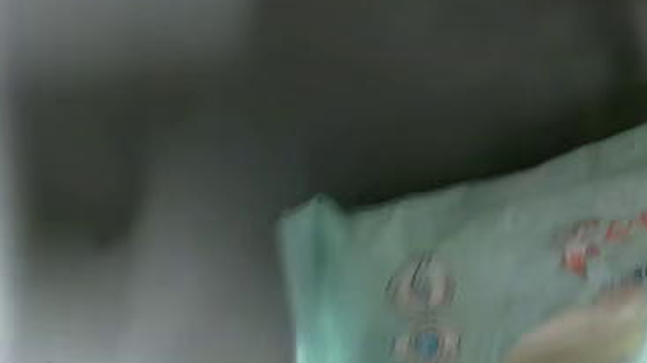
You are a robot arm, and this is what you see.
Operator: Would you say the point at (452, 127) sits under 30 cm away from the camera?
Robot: yes
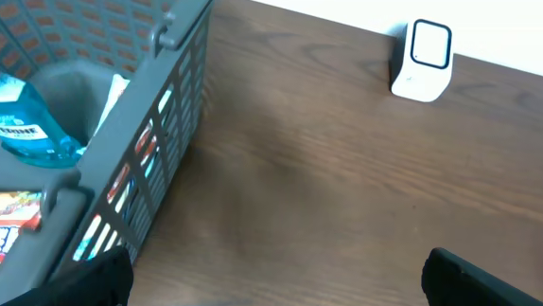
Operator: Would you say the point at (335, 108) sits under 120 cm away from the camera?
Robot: yes
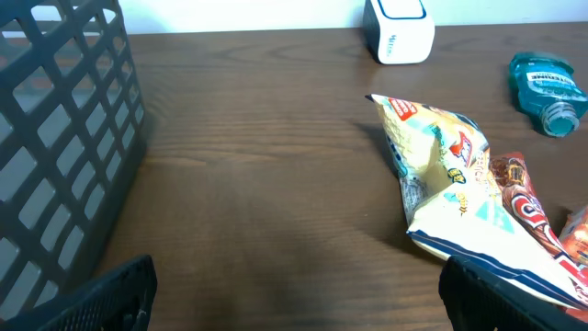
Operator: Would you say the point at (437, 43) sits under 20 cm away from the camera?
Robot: no
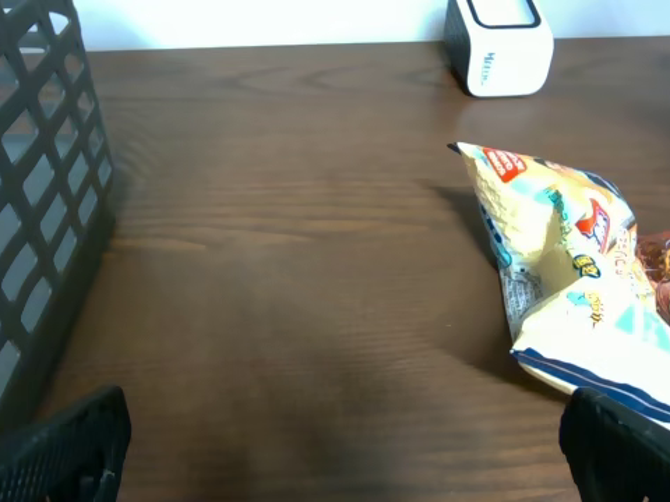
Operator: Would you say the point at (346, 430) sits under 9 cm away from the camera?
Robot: no
